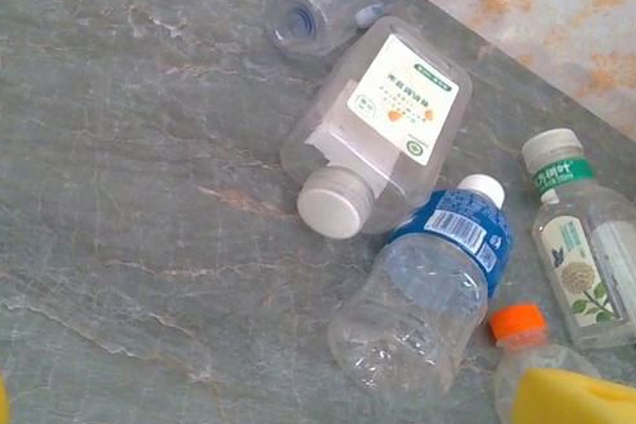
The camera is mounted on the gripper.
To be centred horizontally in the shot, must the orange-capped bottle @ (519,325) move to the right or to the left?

Left.

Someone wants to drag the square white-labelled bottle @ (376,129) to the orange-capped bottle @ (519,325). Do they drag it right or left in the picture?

Right.

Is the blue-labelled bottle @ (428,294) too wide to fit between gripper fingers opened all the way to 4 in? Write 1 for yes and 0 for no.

0

